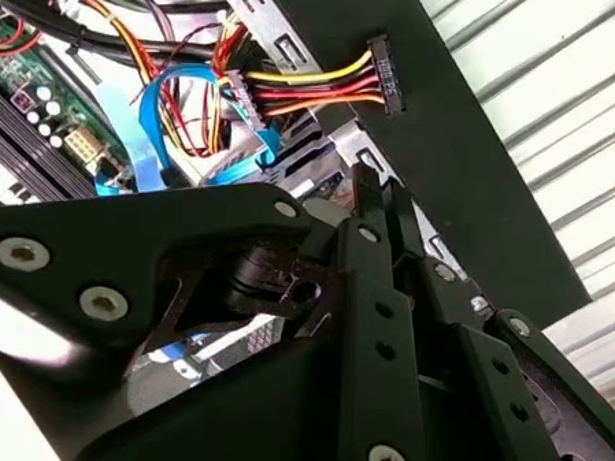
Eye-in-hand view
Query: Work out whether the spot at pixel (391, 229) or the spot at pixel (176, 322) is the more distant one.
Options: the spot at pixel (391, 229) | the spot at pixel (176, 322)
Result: the spot at pixel (391, 229)
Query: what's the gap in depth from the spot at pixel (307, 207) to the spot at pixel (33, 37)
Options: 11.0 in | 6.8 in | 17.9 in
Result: 6.8 in
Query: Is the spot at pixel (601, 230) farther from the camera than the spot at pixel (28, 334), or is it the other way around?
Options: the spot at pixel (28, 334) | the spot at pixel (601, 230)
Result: the spot at pixel (601, 230)
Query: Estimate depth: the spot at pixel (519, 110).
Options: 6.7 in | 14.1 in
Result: 14.1 in
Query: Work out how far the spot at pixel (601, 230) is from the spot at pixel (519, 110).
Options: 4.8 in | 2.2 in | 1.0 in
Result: 4.8 in
